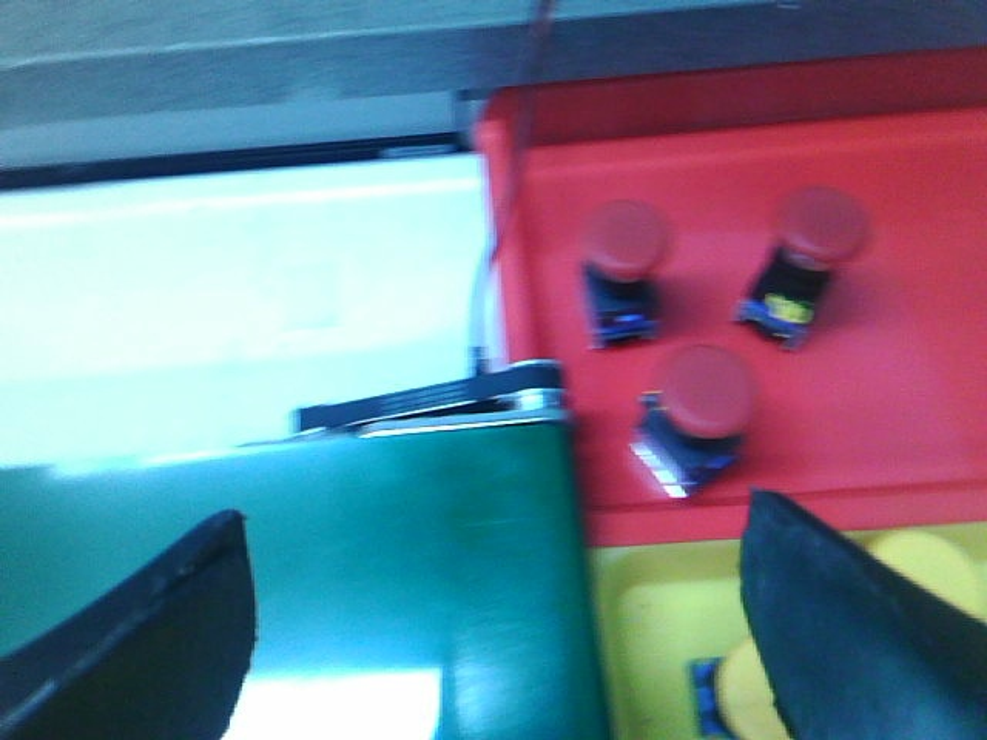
Q1. Sorting the image centre and the yellow button located at (741, 686) by x descending, which comes first, the centre or the object?
A1. the object

Q2. Rotating the image by a half turn, which half holds the yellow button located at (741, 686), right or left?
A2. left

Q3. If the camera pans left, will the yellow tray located at (657, 632) drift toward the middle of the frame?
A3. no

